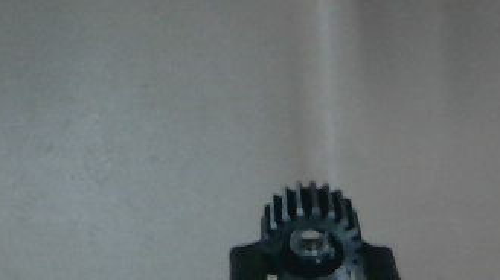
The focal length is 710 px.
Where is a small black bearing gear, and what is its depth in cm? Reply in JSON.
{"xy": [310, 225], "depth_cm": 16.3}
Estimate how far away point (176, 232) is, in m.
0.250
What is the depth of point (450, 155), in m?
0.237
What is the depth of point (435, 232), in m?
0.245
